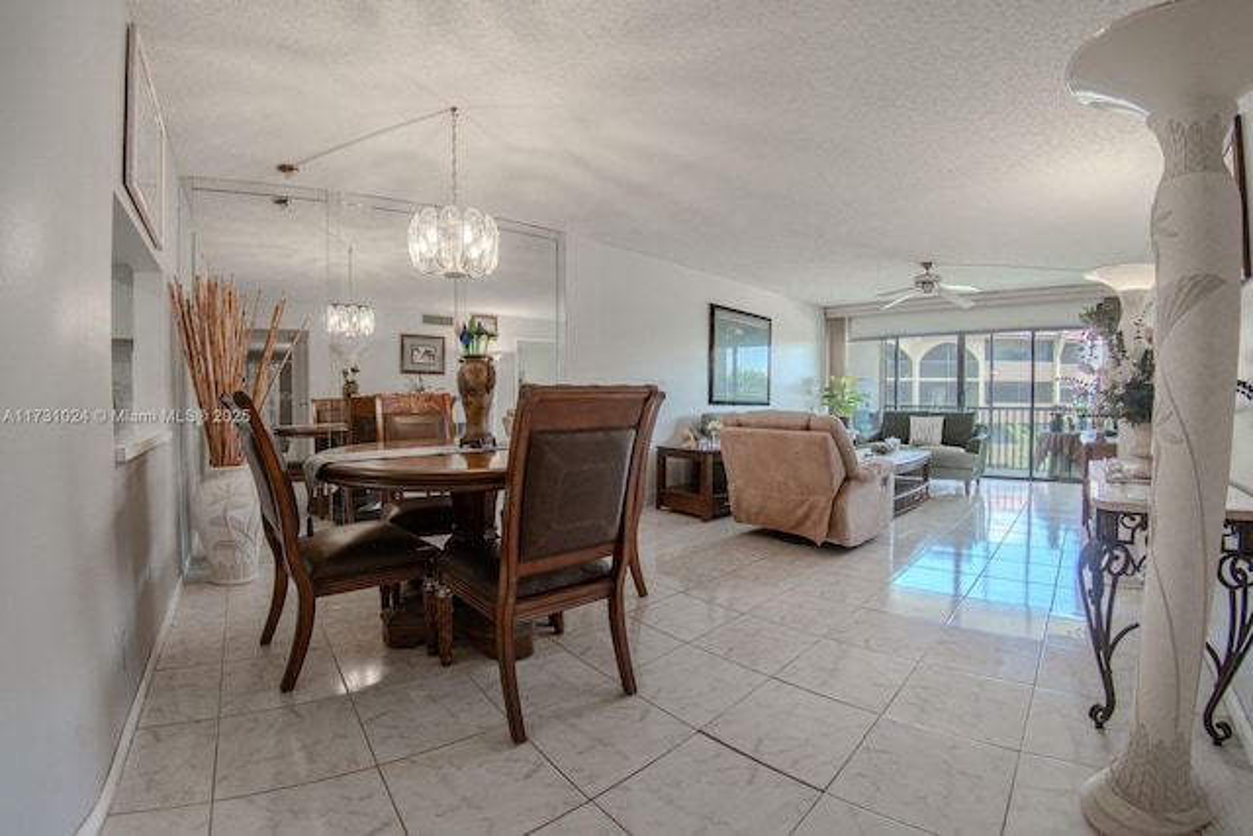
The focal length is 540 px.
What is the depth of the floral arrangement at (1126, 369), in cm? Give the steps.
Edge pixels: (1137, 326), (1133, 423)
True size ≈ 37.6 cm
Apparent size = √((1137 − 1133)² + (423 − 326)²) = 97 px
Depth = focal length × true size / apparent size = 540 × 37.6 / 97 = 209.3 cm
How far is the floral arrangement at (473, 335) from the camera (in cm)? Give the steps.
Edge pixels: (455, 333), (497, 333)
True size ≈ 17.6 cm
Apparent size = 497 − 455 = 42 px
Depth = focal length × true size / apparent size = 540 × 17.6 / 42 = 226.3 cm
